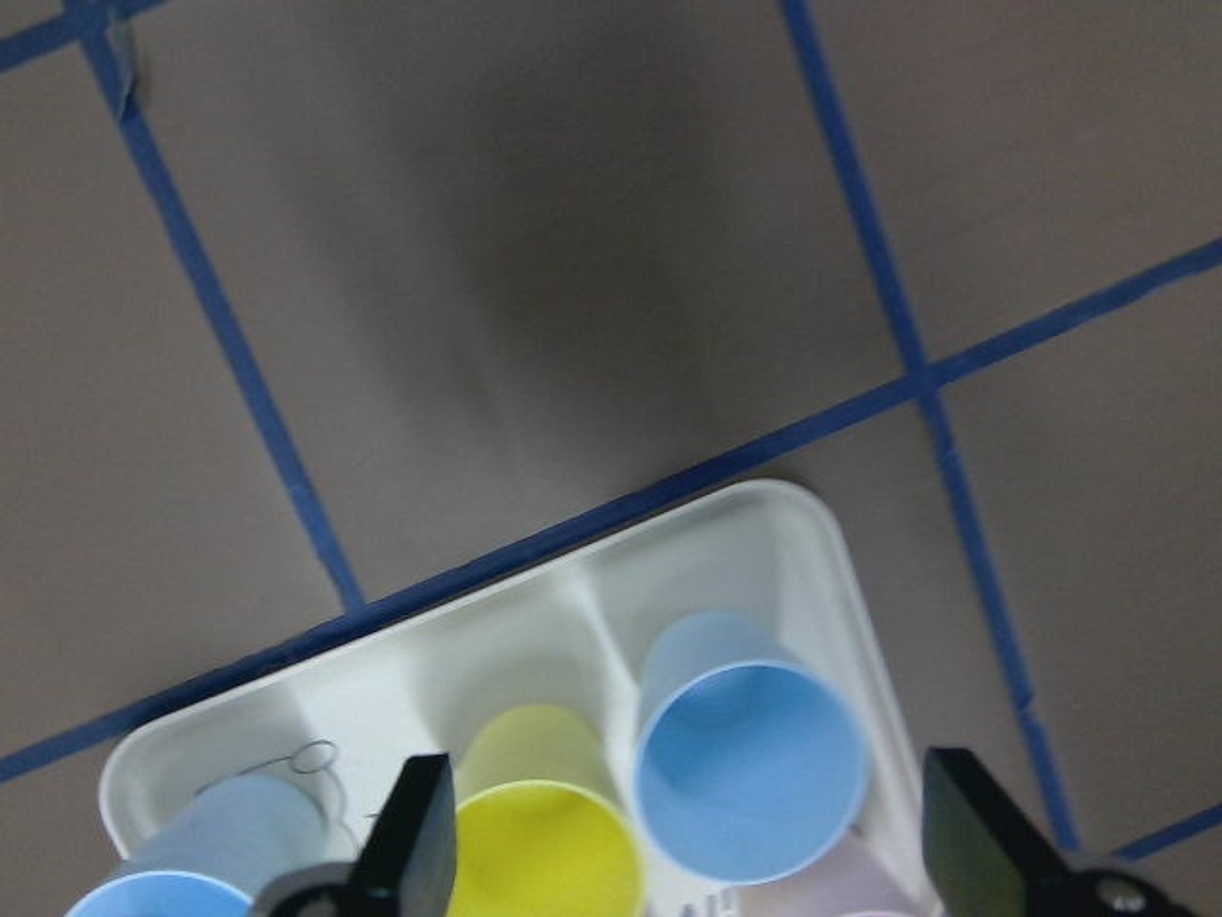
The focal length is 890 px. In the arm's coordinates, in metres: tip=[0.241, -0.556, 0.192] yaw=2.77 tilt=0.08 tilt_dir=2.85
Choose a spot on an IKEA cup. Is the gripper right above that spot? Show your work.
IKEA cup: pixel (753, 763)
Where the gripper would land: (610, 555)
Offset right in the picture ≈ 0.048 m
Offset up in the picture ≈ -0.071 m
Picture right, in the arm's axes = (cos(yaw), sin(yaw)) = (cos(2.77), sin(2.77)) = (-0.932, 0.363)
Picture up, in the arm's axes = (-sin(yaw), cos(yaw)) = (-0.363, -0.932)
Move = offset right × picture right + offset up × picture up = 0.048 × (-0.932, 0.363) + (-0.071) × (-0.363, -0.932) = (-0.019, 0.084) m
Target = tip + move = (0.241, -0.556) + (-0.019, 0.084) = (0.222, -0.472) m
Length of the move = √((-0.019)² + 0.084²) = 0.086 m
Lined up (within 0.02 m)? 0.086 ≥ 0.02, so no
